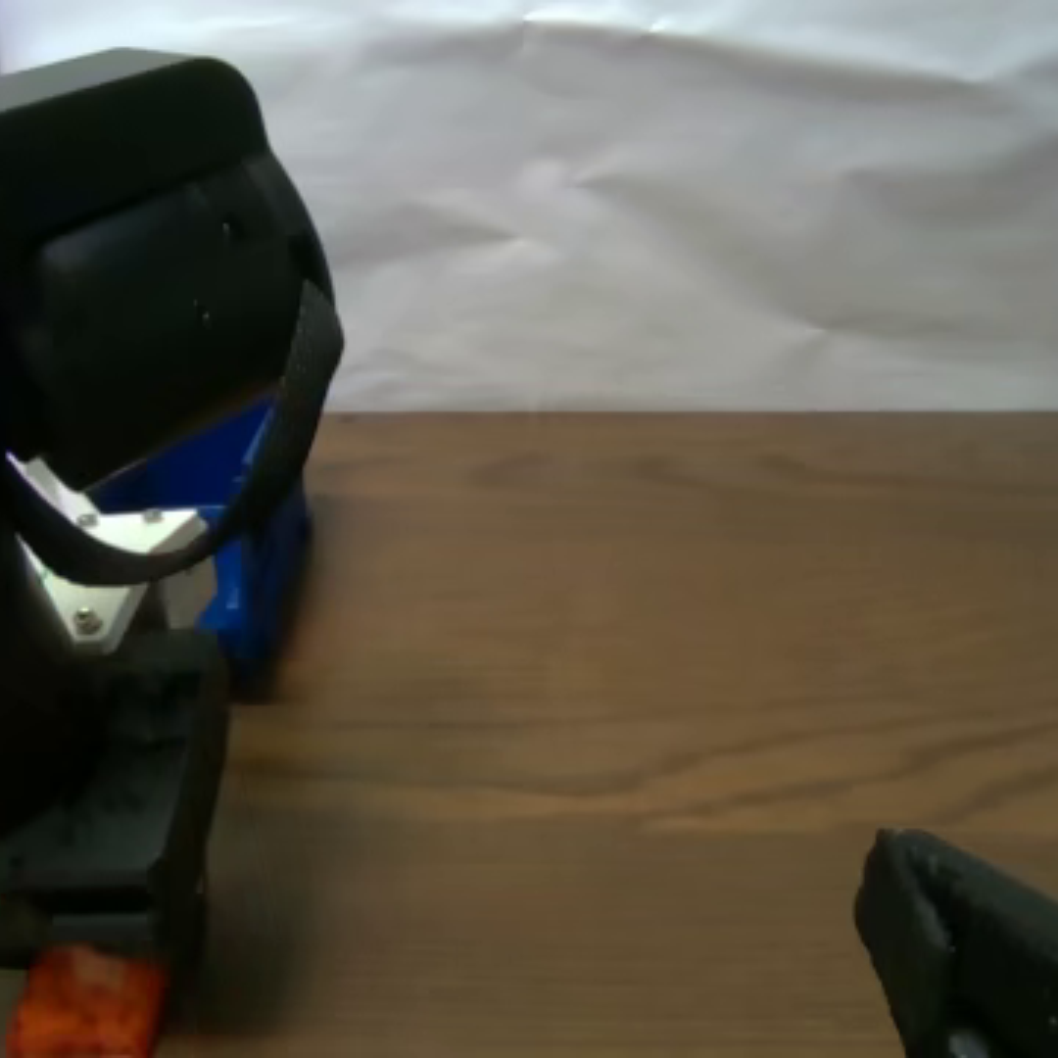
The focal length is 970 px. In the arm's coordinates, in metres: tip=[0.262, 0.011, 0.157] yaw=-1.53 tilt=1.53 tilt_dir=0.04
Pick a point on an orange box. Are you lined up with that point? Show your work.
Orange box: at (92, 1006)
Going straight down, the gripper lands: below the picture
Error right in the picture ≈ -0.088 m
Error up in the picture ≈ 0.074 m
Picture right, in the arm's axes = (cos(yaw), sin(yaw)) = (cos(-1.53), sin(-1.53)) = (0.041, -0.999)
Picture up, in the arm's axes = (-sin(yaw), cos(yaw)) = (0.999, 0.041)
Move = error right × picture right + error up × picture up = -0.088 × (0.041, -0.999) + 0.074 × (0.999, 0.041) = (0.070, 0.091) m
New position = tip + move = (0.262, 0.011) + (0.070, 0.091) = (0.332, 0.102) m
Distance to move = √(0.070² + 0.091²) = 0.115 m
Lined up (within 0.02 m)? 0.115 ≥ 0.02, so no
